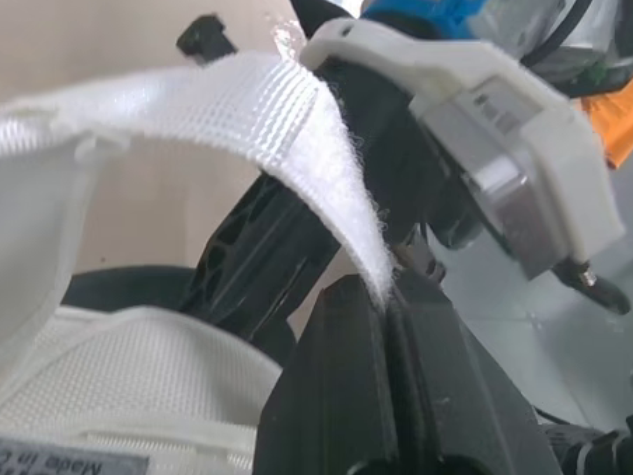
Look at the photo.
The spot at [478, 6] appears at a camera distance of 16.8cm.
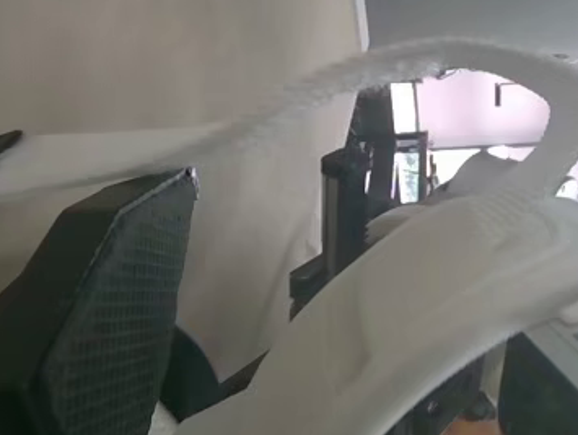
The spot at [541, 219] appears at a camera distance of 7.8cm.
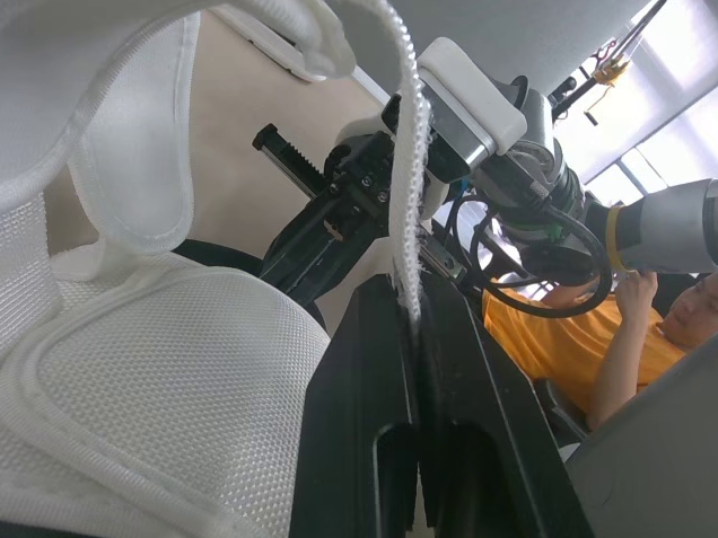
The spot at [16, 446] appears at a camera distance of 8.2cm.
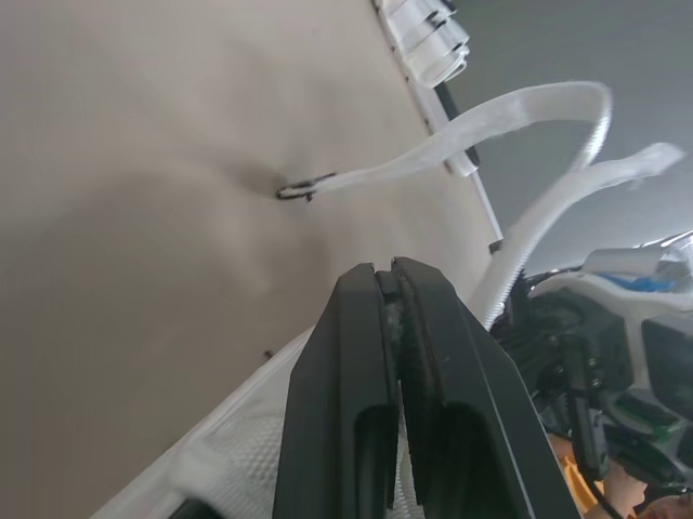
The spot at [211, 442] appears at a camera distance of 7.8cm.
